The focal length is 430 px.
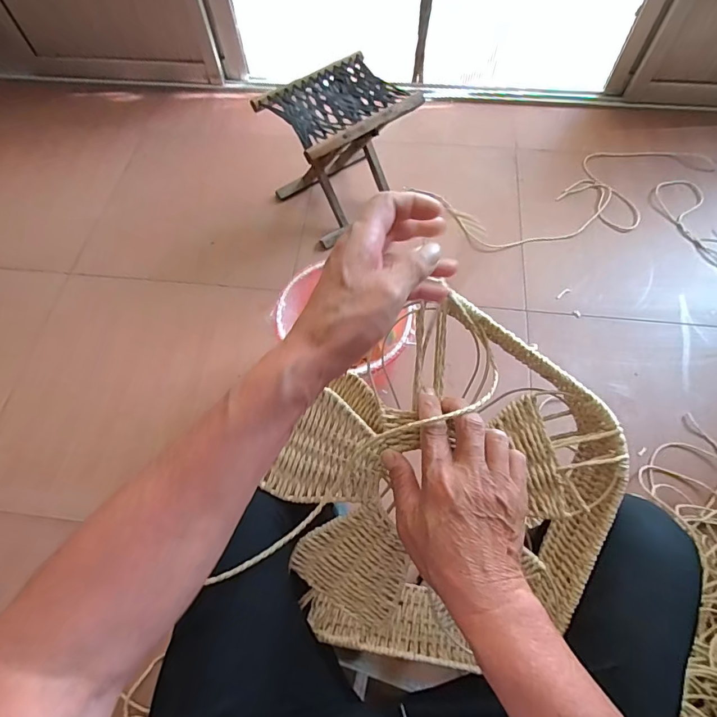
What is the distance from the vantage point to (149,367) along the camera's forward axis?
1.031 metres

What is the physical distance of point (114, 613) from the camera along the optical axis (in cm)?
25.0

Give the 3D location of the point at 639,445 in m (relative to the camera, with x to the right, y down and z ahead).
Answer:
(0.582, 0.180, 0.900)

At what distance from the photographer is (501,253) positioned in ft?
3.672

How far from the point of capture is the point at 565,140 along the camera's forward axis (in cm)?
129.7

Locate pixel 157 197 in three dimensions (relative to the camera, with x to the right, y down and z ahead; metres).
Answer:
(-0.590, -0.473, 1.276)

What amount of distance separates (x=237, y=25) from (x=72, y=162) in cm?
66.8

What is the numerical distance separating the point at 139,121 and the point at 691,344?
1.739m

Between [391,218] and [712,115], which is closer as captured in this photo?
[391,218]

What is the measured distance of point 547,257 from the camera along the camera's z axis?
43.91 inches

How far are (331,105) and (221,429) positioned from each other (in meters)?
0.963

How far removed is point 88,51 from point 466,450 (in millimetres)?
1886

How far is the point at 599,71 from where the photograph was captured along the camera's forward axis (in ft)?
4.316

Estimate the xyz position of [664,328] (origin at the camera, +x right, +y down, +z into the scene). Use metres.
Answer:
(0.723, -0.071, 1.026)

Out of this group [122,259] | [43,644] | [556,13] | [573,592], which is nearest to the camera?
[43,644]

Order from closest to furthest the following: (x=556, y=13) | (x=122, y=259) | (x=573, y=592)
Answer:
(x=573, y=592) → (x=122, y=259) → (x=556, y=13)

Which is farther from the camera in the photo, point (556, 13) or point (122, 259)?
point (556, 13)

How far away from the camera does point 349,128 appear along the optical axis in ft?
3.105

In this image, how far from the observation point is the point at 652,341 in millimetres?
1012

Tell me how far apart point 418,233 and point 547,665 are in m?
0.331

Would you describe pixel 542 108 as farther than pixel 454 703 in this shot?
Yes

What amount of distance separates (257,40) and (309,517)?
157.0 centimetres

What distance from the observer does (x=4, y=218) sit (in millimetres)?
1224
